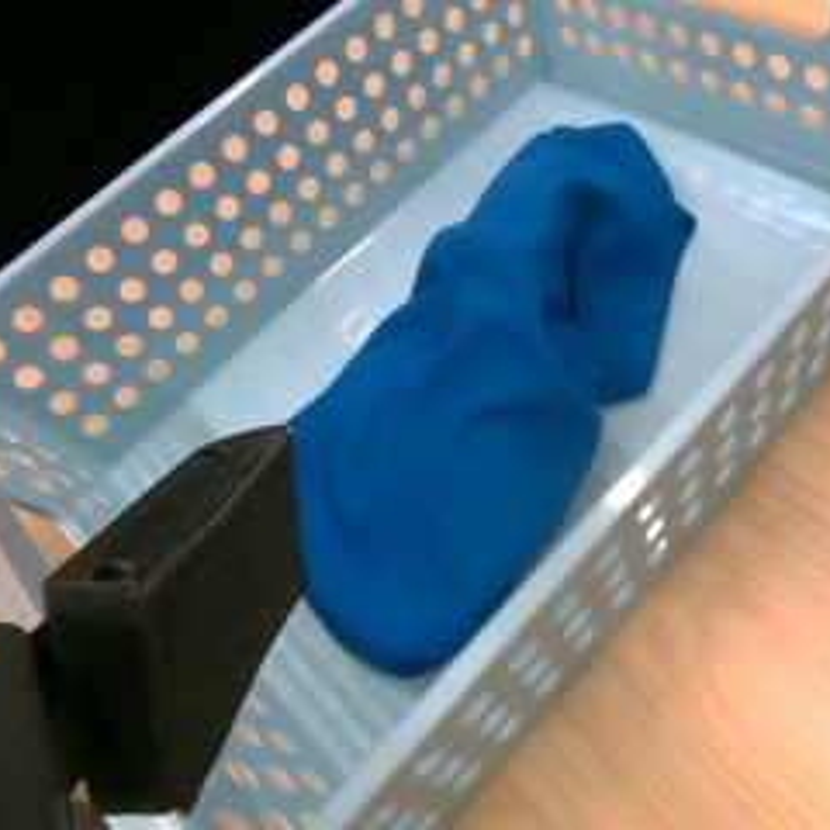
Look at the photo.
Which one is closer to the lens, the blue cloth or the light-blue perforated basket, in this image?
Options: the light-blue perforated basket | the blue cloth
the blue cloth
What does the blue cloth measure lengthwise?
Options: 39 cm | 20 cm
20 cm
